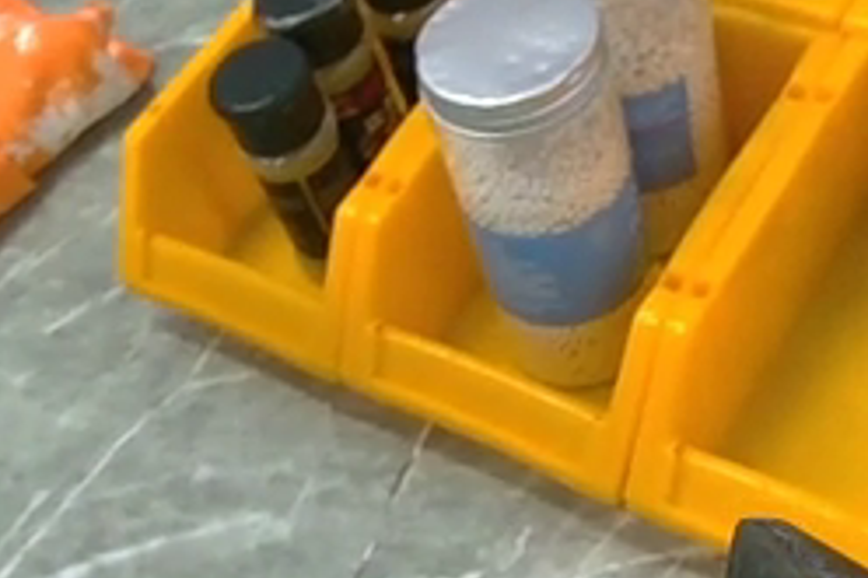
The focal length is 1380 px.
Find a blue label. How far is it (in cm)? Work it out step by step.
Location: (572, 278)
Edges: (490, 286), (642, 243)
Apparent span = sqrt((642 - 490)**2 + (286 - 243)**2) = 158 px
True span ~ 5.3 cm
Distance = focal length * true span / apparent span = 1380 * 5.3 / 158 = 46.3 cm
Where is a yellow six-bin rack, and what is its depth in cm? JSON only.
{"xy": [782, 394], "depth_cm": 48.9}
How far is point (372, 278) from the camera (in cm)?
49.4
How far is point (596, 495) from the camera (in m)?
0.462
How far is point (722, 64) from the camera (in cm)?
50.7
